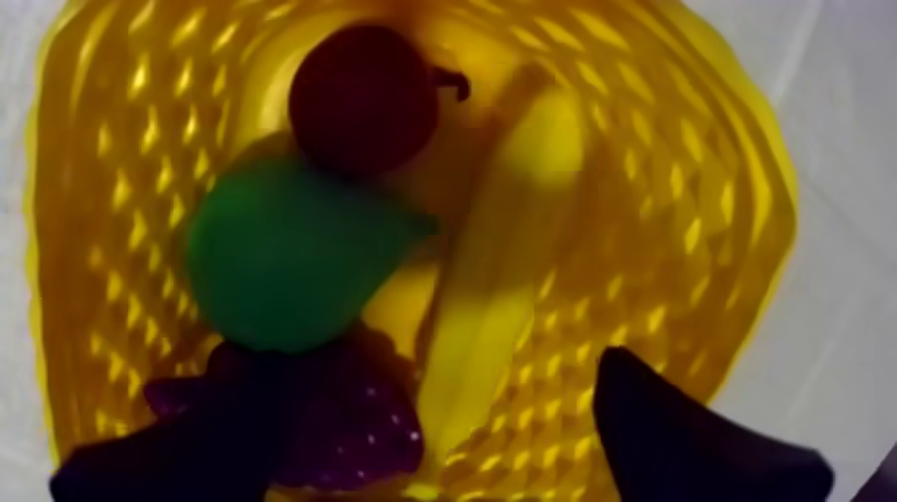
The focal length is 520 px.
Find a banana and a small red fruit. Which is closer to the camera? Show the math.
Banana: pixel (501, 267), depth ≈ 18.6 cm
Small red fruit: pixel (365, 98), depth ≈ 14.0 cm
Compare the depths: 14.0 < 18.6
Answer: small red fruit
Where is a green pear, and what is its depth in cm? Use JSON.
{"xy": [287, 254], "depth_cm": 14.2}
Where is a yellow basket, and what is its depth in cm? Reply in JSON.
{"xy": [693, 200], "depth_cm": 15.0}
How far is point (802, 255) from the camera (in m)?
0.254
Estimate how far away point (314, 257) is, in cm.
14.5
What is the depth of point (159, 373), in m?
0.149
